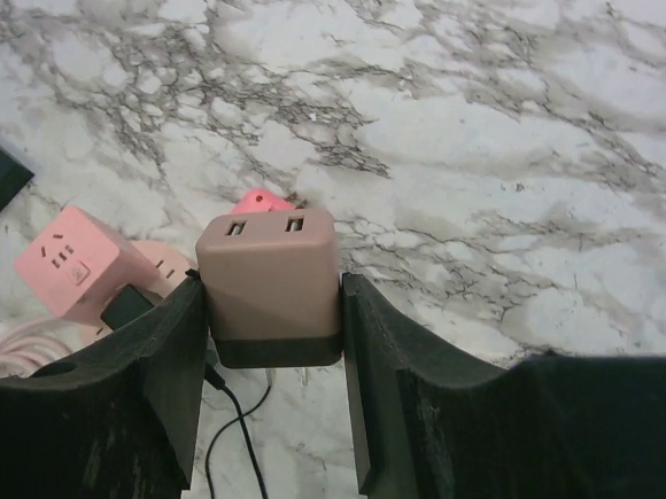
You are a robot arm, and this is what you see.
(1) Without touching the camera, which way should the pink socket block @ column 75, row 266 be moved sideways so that it's centred horizontally in the frame?
A. left
B. right
Solution: B
(2) The beige charger plug @ column 269, row 264 is fixed. To meet it, should the pink socket block @ column 75, row 266 go farther from the camera or closer to the camera? Pick one of those two.
A. closer
B. farther
Solution: A
(3) To get to the beige charger plug @ column 269, row 264 in this view, which way must the pink socket block @ column 75, row 266 slide, left or right?
A. left
B. right
Solution: B
(4) Would the beige charger plug @ column 269, row 264 turn out narrow enough for fingers spreading to 19 millimetres?
A. Yes
B. No
Solution: B
